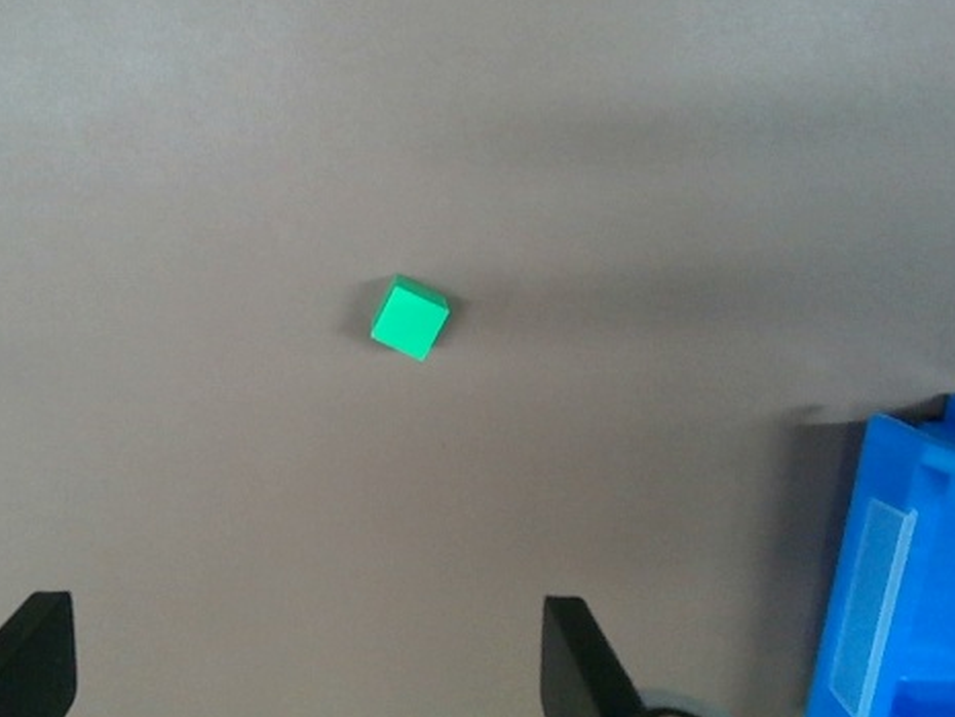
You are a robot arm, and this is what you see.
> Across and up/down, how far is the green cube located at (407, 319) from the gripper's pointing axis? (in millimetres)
Right: 38mm / up: 51mm
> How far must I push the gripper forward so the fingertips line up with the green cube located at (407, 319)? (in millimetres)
312mm
